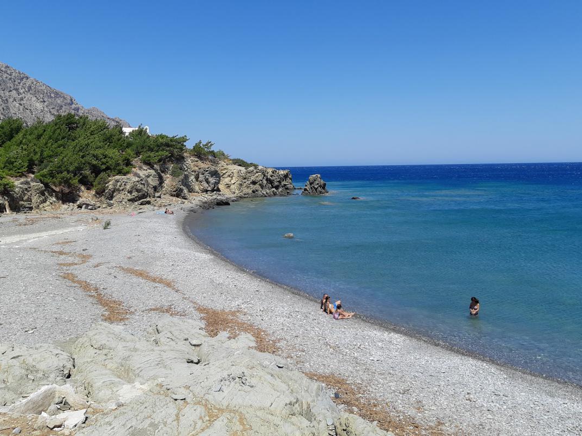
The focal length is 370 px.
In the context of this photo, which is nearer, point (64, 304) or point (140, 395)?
point (140, 395)

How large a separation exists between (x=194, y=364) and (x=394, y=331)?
33.0ft

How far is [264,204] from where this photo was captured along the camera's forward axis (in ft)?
224

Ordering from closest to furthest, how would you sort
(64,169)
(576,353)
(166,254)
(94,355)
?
(94,355), (576,353), (166,254), (64,169)

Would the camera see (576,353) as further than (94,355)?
Yes

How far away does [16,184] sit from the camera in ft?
125

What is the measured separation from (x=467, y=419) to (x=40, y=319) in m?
15.5

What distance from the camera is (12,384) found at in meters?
8.12

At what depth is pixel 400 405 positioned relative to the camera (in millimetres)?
11003

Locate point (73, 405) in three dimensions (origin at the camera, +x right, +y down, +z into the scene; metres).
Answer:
(-4.35, 3.76, 7.53)

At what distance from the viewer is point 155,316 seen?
1616cm

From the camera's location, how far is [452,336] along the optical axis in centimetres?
1643

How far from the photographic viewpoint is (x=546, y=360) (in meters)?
14.3

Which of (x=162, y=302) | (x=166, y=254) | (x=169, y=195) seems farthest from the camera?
(x=169, y=195)

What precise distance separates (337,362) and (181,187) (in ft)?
175

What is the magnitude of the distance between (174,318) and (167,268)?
10.2 m

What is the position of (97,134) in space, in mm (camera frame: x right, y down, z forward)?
(-29393, -12692, 56952)

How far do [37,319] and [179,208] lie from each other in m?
39.6

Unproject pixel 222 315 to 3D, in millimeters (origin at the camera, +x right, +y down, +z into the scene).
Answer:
(-3102, 4432, 17041)

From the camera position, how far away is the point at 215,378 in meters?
8.24

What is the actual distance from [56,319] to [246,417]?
37.7 feet

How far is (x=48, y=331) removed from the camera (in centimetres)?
1385

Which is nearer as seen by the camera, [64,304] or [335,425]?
[335,425]
